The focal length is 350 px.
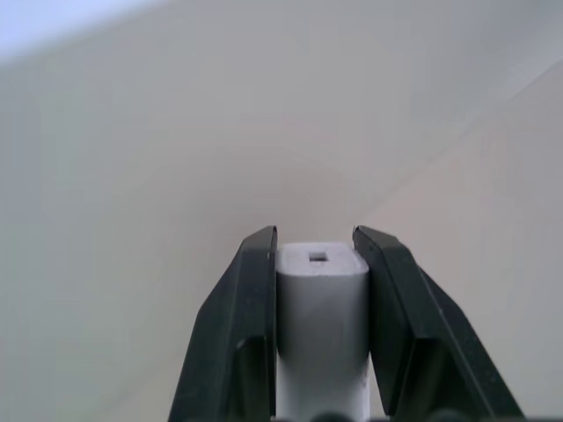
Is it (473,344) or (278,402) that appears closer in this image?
(473,344)

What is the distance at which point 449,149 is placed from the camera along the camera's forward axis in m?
0.28

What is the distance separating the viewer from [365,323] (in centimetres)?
7.7

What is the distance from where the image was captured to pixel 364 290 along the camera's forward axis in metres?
0.08

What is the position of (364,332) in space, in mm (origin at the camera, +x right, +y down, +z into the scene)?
(18, 27, 77)

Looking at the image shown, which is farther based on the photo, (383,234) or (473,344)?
(383,234)

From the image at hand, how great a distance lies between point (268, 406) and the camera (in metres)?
0.07

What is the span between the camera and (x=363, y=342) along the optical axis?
0.08 meters

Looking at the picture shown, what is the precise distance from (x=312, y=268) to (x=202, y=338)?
1.11 inches

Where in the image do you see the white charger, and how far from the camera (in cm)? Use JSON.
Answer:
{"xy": [322, 326], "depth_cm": 7.6}

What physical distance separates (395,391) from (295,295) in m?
0.03

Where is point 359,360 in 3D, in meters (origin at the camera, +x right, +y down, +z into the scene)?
(0.017, 0.034, 0.078)

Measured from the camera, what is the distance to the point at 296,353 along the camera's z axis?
7.8 centimetres

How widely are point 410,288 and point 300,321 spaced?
25 mm

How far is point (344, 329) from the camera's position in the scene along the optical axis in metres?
0.08

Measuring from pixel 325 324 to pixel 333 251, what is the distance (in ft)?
0.06

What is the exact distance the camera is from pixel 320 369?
7.8 centimetres
